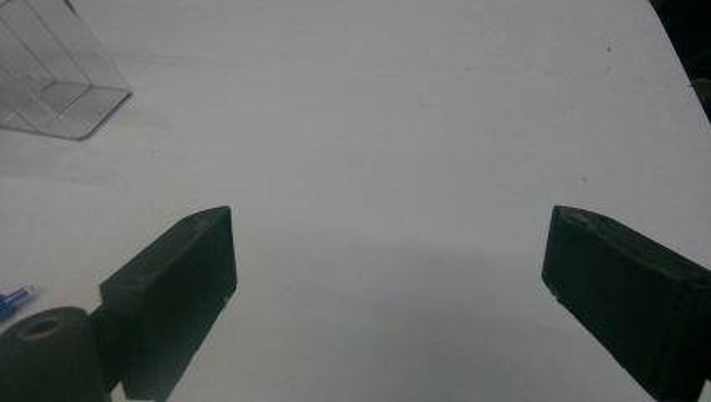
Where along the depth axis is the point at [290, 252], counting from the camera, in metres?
0.188 m
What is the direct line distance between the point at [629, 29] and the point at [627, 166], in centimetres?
14.6 cm
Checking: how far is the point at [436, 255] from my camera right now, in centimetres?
17.9 cm
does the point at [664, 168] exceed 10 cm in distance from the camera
yes
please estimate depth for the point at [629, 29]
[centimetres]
27.3 cm
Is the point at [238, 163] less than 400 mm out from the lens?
yes
